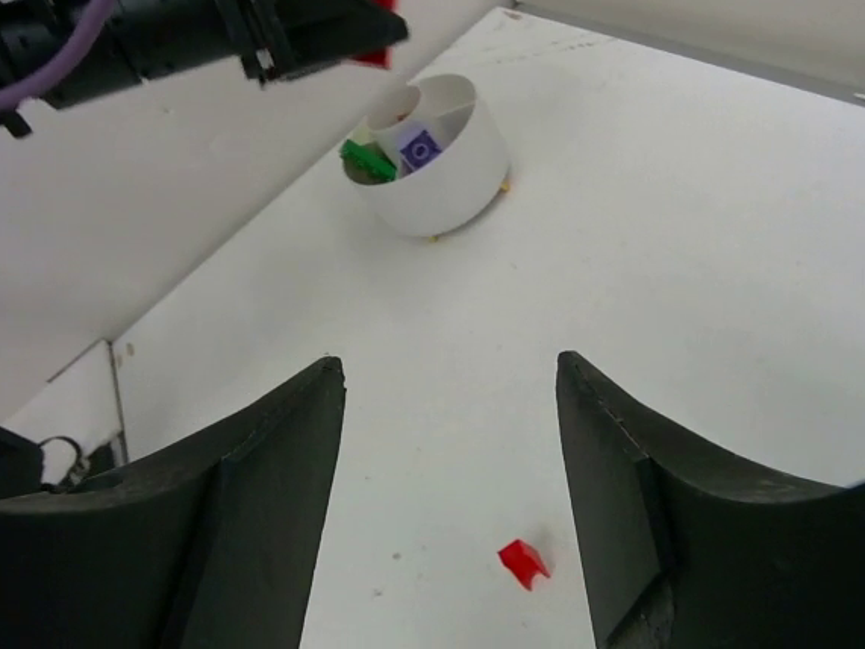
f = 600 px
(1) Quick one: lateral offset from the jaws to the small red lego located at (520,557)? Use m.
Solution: 0.035 to the right
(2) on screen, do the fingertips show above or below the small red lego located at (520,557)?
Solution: above
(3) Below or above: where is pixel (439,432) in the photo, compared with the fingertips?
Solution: below
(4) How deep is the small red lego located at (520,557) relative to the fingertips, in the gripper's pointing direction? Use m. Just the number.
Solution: 0.025
